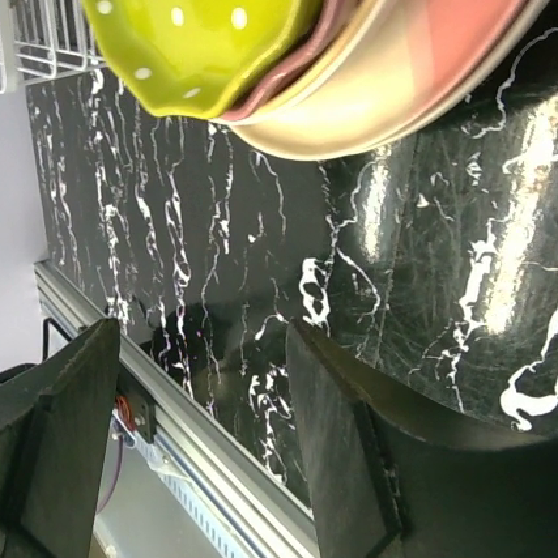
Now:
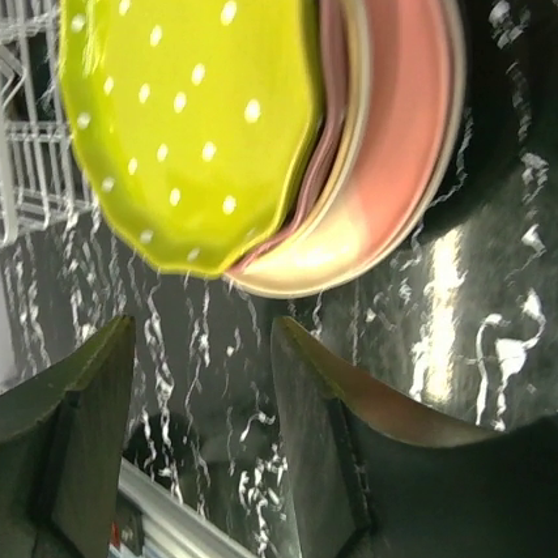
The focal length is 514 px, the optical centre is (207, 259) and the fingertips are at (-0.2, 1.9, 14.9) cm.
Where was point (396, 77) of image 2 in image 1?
out of view
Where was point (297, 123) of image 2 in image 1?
out of view
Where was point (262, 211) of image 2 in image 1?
[275, 22]
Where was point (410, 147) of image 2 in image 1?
out of view
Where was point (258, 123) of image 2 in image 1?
out of view
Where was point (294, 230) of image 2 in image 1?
[318, 54]
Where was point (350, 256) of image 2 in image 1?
[403, 102]
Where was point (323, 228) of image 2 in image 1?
[371, 58]
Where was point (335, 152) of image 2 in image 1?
out of view
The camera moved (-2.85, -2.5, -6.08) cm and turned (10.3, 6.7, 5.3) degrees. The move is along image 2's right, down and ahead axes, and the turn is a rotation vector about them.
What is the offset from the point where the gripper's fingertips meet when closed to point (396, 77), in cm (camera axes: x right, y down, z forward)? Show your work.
Same point in image 1: out of view, so can't triangulate
Depth ≈ 22.4 cm
Right of the camera = (x - centre x) × depth / focal length = (396 - 207) × 22.4 / 514 = 8.2 cm
Down from the camera = (y - centre y) × depth / focal length = (77 - 259) × 22.4 / 514 = -7.9 cm
From the fingertips = (right, down, depth) - fingertips = (8.2, -7.9, 22.4) - (-0.2, 1.9, 14.9) = (8.4, -9.8, 7.5) cm
Between the fingers? no
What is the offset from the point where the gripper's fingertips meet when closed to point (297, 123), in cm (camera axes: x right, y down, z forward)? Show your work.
Same point in image 1: out of view, so can't triangulate
Depth ≈ 20.4 cm
Right of the camera = (x - centre x) × depth / focal length = (297 - 207) × 20.4 / 514 = 3.6 cm
Down from the camera = (y - centre y) × depth / focal length = (123 - 259) × 20.4 / 514 = -5.4 cm
From the fingertips = (right, down, depth) - fingertips = (3.6, -5.4, 20.4) - (-0.2, 1.9, 14.9) = (3.8, -7.3, 5.5) cm
Between the fingers? no
